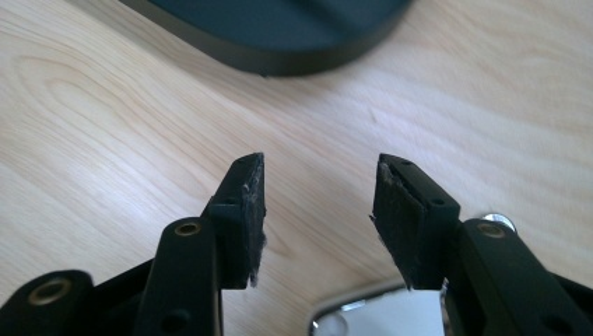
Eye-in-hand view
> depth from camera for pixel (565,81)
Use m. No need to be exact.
Approximately 0.16 meters.
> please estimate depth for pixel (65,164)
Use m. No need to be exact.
Close to 0.15 meters.
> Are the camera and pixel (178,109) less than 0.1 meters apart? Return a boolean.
False
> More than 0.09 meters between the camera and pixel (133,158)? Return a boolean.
True
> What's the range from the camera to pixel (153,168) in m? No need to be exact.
Maybe 0.15 meters.
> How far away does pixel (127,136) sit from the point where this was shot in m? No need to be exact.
About 0.15 meters.
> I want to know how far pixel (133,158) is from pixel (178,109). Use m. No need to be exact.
roughly 0.03 meters
